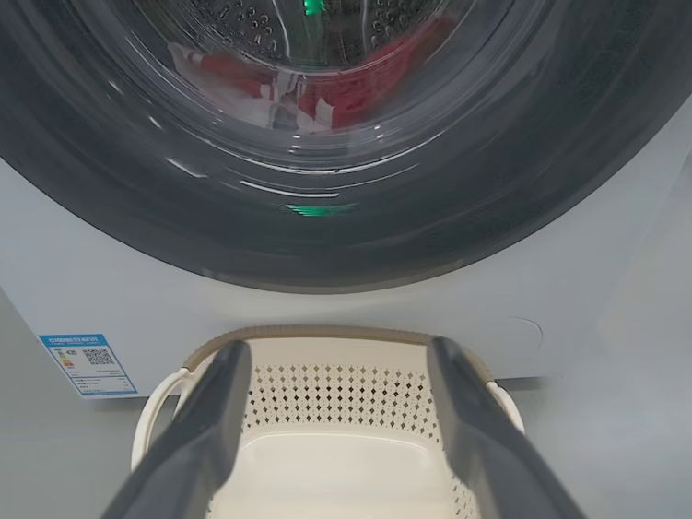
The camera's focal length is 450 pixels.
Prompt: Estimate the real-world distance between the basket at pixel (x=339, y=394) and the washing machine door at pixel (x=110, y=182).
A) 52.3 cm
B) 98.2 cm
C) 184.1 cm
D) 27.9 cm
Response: D

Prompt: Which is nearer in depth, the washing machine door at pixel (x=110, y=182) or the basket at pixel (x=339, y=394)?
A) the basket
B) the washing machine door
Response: B

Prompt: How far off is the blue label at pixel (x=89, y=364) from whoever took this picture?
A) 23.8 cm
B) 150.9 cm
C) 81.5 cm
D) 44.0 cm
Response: D

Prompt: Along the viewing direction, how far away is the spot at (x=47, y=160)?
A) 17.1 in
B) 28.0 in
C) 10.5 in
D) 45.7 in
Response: C

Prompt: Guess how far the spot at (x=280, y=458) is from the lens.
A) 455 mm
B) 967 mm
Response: A

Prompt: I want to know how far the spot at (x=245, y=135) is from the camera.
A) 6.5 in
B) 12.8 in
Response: B

